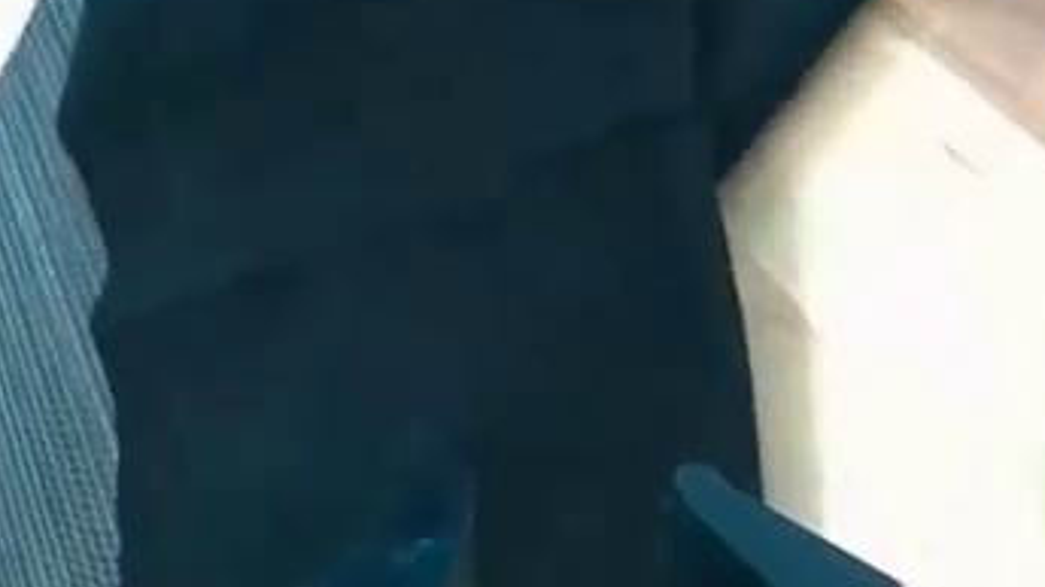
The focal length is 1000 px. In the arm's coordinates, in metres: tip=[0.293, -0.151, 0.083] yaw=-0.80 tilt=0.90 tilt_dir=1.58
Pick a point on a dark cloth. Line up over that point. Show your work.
Dark cloth: pixel (408, 68)
Where the gripper would land: (883, 537)
Error right in the picture ≈ -0.099 m
Error up in the picture ≈ 0.114 m
Picture right, in the arm's axes = (cos(yaw), sin(yaw)) = (cos(-0.80), sin(-0.80)) = (0.697, -0.717)
Picture up, in the arm's axes = (-sin(yaw), cos(yaw)) = (0.717, 0.697)
Move = error right × picture right + error up × picture up = -0.099 × (0.697, -0.717) + 0.114 × (0.717, 0.697) = (0.013, 0.150) m
New position = tip + move = (0.293, -0.151) + (0.013, 0.150) = (0.306, -0.001) m
Length of the move = √(0.013² + 0.150²) = 0.151 m
Lined up already (within 0.02 m)? 0.151 ≥ 0.02, so no
